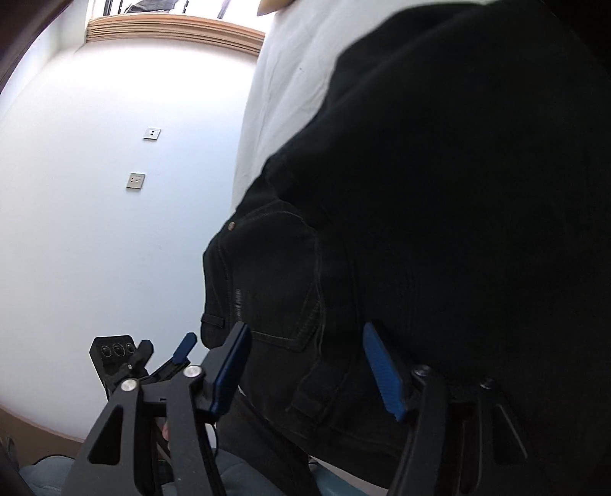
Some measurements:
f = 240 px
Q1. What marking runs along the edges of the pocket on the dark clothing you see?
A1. Lines of stitching

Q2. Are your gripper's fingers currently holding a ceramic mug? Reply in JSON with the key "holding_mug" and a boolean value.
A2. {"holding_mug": false}

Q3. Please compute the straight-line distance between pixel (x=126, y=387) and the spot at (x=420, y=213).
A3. ~136 millimeters

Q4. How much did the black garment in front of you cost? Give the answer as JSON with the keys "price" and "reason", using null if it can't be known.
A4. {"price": null, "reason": "can't tell the price from the photo"}

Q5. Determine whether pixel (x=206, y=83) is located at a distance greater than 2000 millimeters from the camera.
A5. No

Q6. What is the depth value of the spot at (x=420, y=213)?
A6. ~92 millimeters

